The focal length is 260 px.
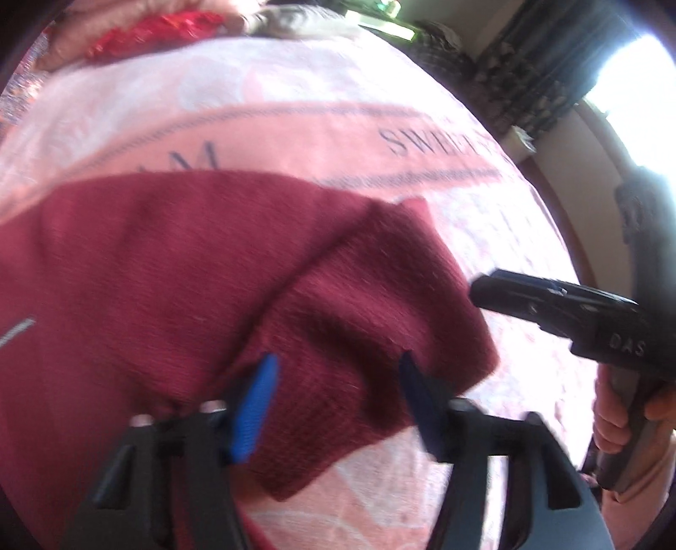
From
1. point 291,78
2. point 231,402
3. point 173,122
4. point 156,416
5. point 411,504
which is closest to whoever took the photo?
point 231,402

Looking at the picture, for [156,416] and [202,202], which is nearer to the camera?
[156,416]

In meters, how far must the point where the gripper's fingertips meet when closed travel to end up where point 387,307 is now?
0.04

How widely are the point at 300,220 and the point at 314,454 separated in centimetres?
13.8

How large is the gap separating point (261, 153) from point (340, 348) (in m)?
0.17

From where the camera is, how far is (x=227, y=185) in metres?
0.15

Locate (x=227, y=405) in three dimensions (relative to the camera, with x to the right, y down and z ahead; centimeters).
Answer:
(-3.7, 4.0, 7.5)

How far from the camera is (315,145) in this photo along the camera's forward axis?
0.21 m

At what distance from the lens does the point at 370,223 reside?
0.535 ft

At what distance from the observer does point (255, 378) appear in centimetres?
9.5

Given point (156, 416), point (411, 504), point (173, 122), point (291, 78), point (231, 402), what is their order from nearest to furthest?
point (231, 402), point (156, 416), point (411, 504), point (173, 122), point (291, 78)

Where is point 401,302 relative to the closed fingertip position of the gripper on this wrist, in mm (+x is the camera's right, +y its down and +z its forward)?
(38, -26, 16)

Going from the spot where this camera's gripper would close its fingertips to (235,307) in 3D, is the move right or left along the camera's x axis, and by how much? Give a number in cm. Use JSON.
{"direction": "left", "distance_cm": 5.5}

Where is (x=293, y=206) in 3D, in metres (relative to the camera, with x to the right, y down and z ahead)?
(-0.029, -0.054, 0.166)

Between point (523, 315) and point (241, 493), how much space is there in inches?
6.97

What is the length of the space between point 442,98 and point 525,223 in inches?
11.78

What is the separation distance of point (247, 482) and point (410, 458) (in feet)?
0.35

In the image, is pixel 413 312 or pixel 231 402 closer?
pixel 231 402

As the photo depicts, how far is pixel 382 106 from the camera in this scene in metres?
0.28

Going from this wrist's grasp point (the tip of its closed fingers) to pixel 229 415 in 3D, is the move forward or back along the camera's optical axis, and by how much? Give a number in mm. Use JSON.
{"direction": "back", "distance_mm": 59}

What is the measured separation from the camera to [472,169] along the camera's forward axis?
294mm

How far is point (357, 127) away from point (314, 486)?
0.32 meters

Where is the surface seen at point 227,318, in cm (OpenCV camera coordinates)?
(-5.9, 1.7, 13.0)

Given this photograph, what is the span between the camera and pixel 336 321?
132mm

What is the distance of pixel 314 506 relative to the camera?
0.12 meters

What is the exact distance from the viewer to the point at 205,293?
0.13 meters

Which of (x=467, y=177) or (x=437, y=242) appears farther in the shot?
(x=467, y=177)
